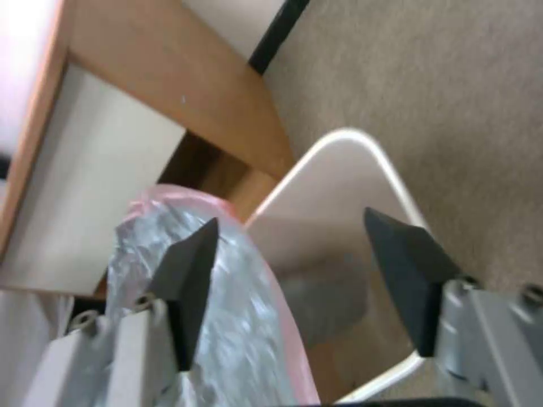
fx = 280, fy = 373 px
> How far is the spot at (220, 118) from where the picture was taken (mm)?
472 mm.
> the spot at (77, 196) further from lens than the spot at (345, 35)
No
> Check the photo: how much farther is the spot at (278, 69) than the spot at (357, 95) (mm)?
by 184 mm
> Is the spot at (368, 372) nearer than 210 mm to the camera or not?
No
